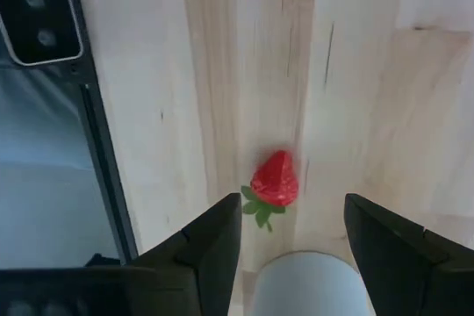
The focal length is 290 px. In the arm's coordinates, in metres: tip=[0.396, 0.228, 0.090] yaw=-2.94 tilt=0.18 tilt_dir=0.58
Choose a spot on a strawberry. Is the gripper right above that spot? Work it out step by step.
Strawberry: pixel (275, 179)
Spot straight below the gripper: (313, 129)
Gap right in the image ≈ -0.022 m
Gap up in the image ≈ -0.027 m
Image right, in the arm's axes = (cos(yaw), sin(yaw)) = (cos(-2.94), sin(-2.94)) = (-0.980, -0.200)
Image up, in the arm's axes = (-sin(yaw), cos(yaw)) = (0.200, -0.980)
Move = gap right * image right + gap up * image up = -0.022 * (-0.980, -0.200) + (-0.027) * (0.200, -0.980) = (0.016, 0.031) m
Target = tip + move = (0.396, 0.228) + (0.016, 0.031) = (0.412, 0.259) m
Distance to move = sqrt(0.016^2 + 0.031^2) = 0.035 m
Lined up (within 0.02 m)? 0.035 >= 0.02, so no
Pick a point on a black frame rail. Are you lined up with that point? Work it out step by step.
Black frame rail: pixel (104, 158)
Spot straight below the gripper: (313, 129)
Gap right in the image ≈ -0.157 m
Gap up in the image ≈ -0.029 m
Image right, in the arm's axes = (cos(yaw), sin(yaw)) = (cos(-2.94), sin(-2.94)) = (-0.980, -0.200)
Image up, in the arm's axes = (-sin(yaw), cos(yaw)) = (0.200, -0.980)
Move = gap right * image right + gap up * image up = -0.157 * (-0.980, -0.200) + (-0.029) * (0.200, -0.980) = (0.148, 0.060) m
Target = tip + move = (0.396, 0.228) + (0.148, 0.060) = (0.544, 0.288) m
Distance to move = sqrt(0.148^2 + 0.060^2) = 0.160 m
Lined up (within 0.02 m)? 0.160 >= 0.02, so no
